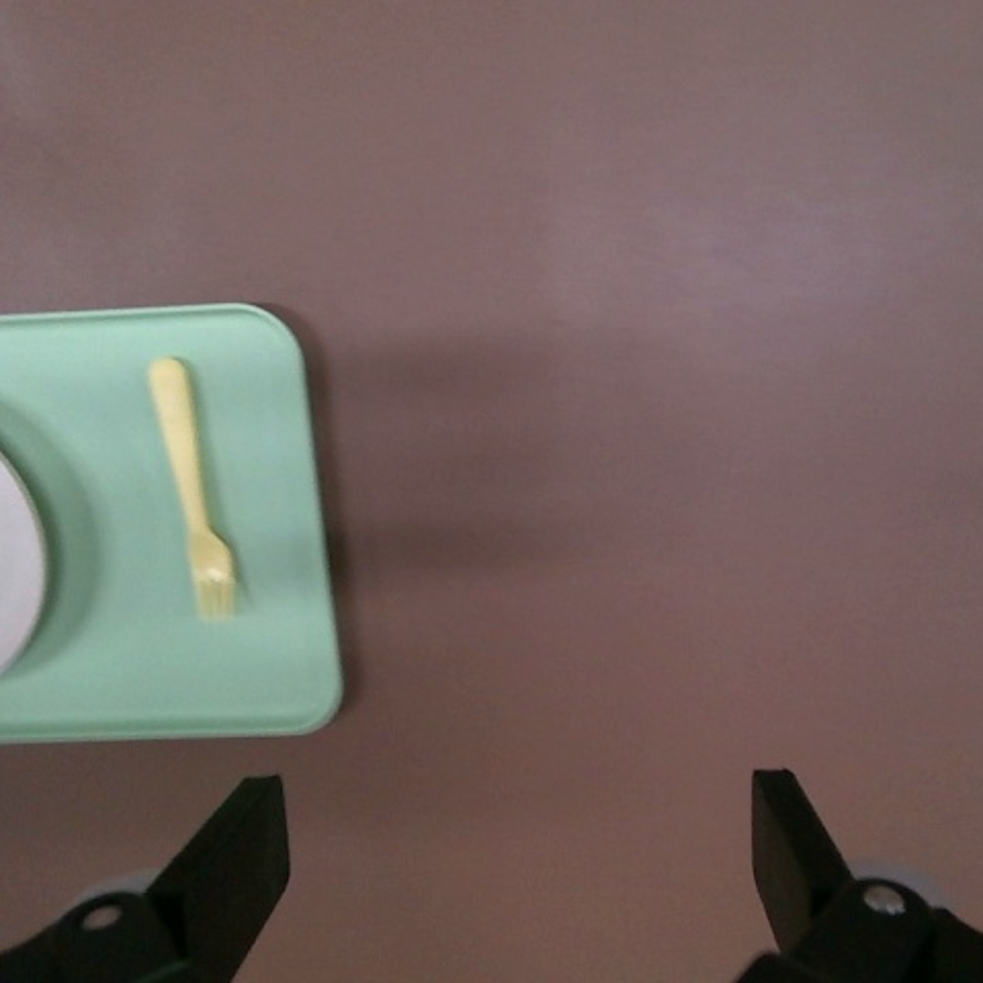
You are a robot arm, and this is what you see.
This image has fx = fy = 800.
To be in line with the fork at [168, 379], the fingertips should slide 220 millimetres to the left.
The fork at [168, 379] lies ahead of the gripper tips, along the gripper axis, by 307 millimetres.
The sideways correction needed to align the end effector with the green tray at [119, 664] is 274 millimetres to the left.
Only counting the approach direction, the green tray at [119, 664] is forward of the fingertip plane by 331 millimetres.
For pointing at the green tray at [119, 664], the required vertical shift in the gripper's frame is down.
